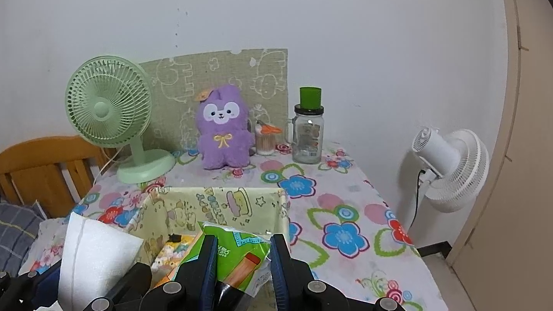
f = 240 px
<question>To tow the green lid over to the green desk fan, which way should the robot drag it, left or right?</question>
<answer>Left</answer>
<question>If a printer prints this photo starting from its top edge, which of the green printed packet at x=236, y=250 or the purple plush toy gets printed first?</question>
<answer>The purple plush toy</answer>
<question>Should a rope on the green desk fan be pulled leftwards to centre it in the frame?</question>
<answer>No</answer>
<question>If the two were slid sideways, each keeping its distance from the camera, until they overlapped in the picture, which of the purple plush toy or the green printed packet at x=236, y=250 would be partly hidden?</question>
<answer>The purple plush toy</answer>
